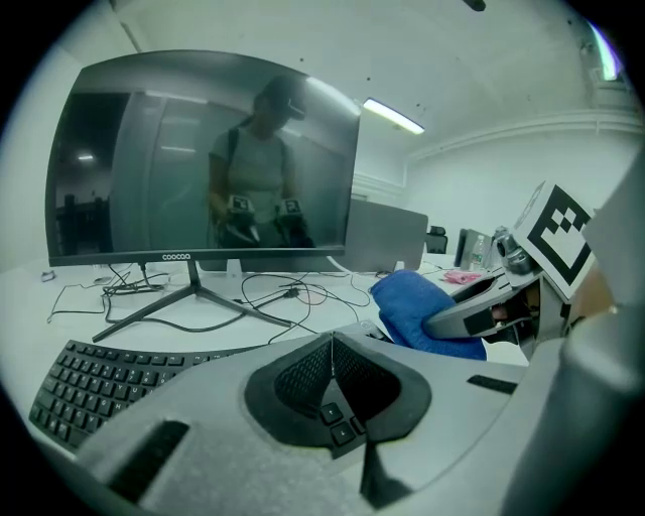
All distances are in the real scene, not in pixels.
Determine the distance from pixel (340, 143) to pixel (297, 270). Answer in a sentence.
From pixel (340, 143) to pixel (297, 270) it is 35.3 cm.
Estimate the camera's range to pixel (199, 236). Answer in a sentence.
The distance between the camera and pixel (199, 236) comes out to 18.3 cm.
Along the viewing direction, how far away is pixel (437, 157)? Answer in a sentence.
The picture puts pixel (437, 157) at a depth of 247.0 cm.
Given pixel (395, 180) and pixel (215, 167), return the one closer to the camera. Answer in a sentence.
Of pixel (395, 180) and pixel (215, 167), the lower depth value goes to pixel (215, 167).
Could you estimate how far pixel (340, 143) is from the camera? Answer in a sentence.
Pixel (340, 143) has a depth from the camera of 26.1 cm.
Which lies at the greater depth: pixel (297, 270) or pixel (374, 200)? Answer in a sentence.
Between pixel (297, 270) and pixel (374, 200), the one lying at greater depth is pixel (374, 200).
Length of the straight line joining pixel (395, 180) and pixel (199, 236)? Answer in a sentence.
Pixel (395, 180) and pixel (199, 236) are 401.5 cm apart.
